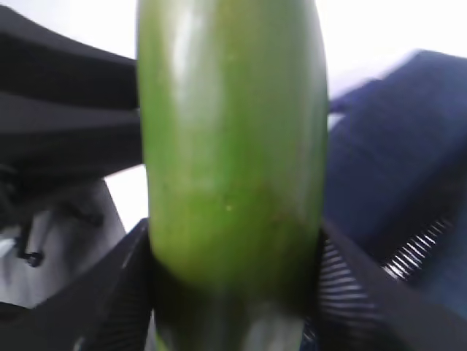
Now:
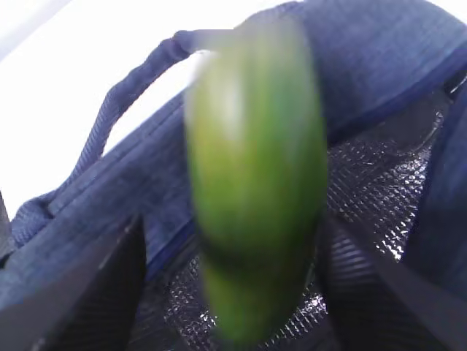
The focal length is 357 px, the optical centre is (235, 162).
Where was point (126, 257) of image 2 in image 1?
on the gripper
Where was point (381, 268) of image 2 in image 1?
on the gripper
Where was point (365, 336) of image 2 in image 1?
on the gripper
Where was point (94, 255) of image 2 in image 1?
on the gripper
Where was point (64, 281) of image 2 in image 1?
on the gripper
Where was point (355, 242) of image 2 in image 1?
on the gripper
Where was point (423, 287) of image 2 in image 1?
on the gripper
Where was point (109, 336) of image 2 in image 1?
on the gripper
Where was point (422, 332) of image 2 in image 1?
on the gripper
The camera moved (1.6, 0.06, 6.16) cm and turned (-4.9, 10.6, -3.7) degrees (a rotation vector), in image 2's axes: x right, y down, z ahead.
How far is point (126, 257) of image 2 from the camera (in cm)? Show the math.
In image 1: it moves with the camera, so can't triangulate
Depth by eye ≈ 9.9 cm
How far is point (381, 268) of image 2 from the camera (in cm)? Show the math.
In image 1: it moves with the camera, so can't triangulate
Depth by eye ≈ 8.5 cm
